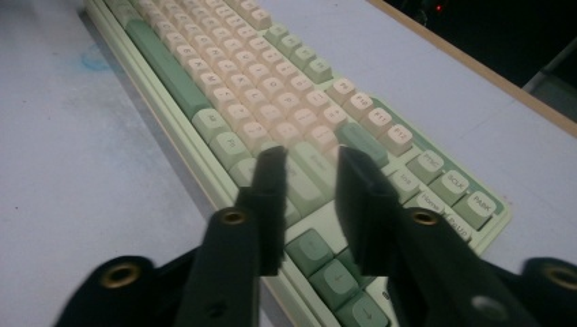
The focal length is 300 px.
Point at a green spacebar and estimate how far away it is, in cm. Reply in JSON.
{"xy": [191, 100], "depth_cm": 19.2}
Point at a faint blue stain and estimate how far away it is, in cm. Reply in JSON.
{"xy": [94, 63], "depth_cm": 23.7}
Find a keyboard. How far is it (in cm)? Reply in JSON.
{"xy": [242, 91], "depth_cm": 21.0}
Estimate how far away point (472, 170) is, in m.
0.257
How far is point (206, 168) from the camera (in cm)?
17.2
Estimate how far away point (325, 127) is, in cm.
19.9
